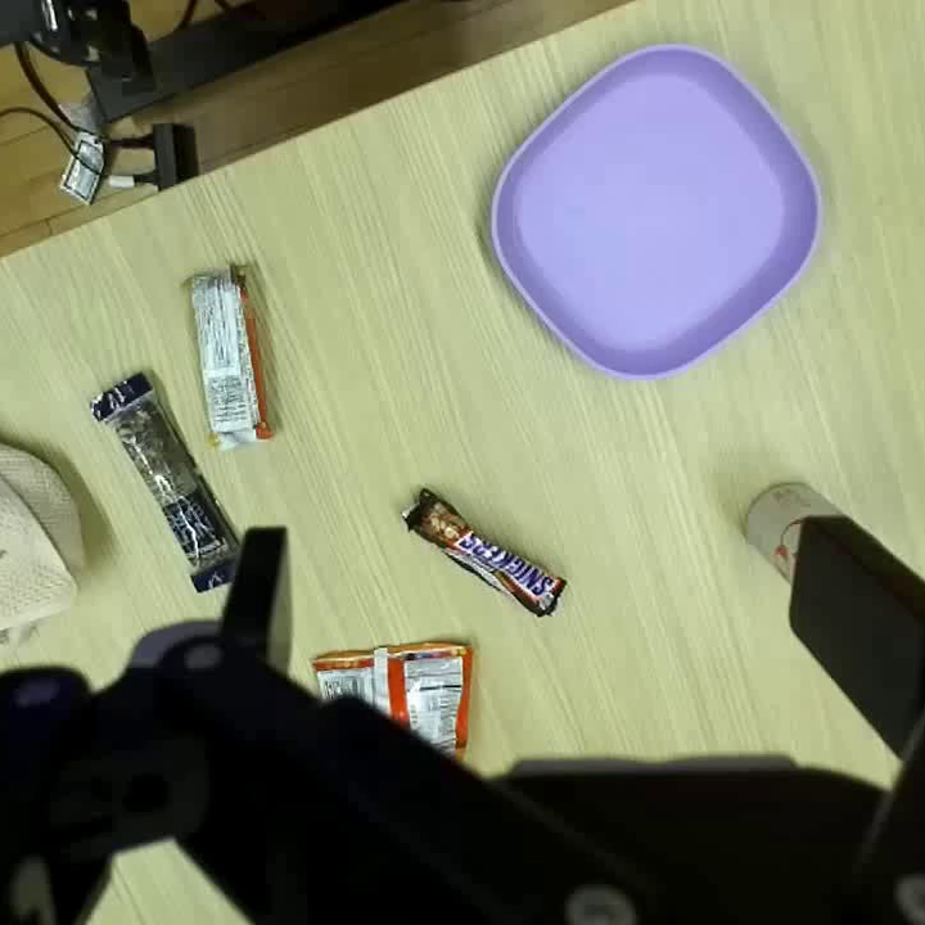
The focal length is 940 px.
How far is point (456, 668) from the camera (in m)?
0.691
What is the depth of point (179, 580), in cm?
70.8
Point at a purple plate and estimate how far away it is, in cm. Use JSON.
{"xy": [658, 197], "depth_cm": 61.3}
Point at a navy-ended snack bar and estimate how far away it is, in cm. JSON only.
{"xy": [127, 409], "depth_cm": 65.9}
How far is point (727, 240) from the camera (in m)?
0.617
